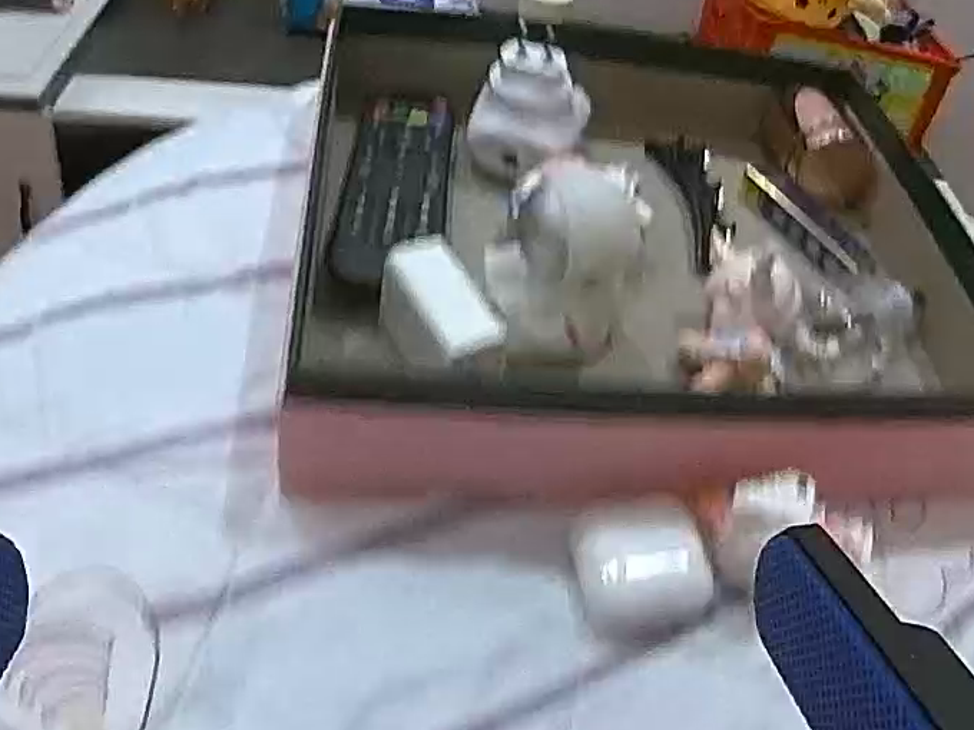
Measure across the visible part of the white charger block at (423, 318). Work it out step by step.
Actual size: about 3.5 cm
Edges: (391, 341), (476, 283)
Size in the image = sqrt((476 - 391)^2 + (341 - 283)^2) = 103 px
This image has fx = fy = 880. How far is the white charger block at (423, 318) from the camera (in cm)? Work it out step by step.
Distance = focal length * actual size / size in the image = 880 * 3.5 / 103 = 29.9 cm
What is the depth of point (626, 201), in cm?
29.7
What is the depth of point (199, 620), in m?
0.239
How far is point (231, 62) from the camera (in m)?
1.066
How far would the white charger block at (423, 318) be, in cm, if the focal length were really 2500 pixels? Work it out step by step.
Distance = focal length * actual size / size in the image = 2500 * 3.5 / 103 = 85.0 cm
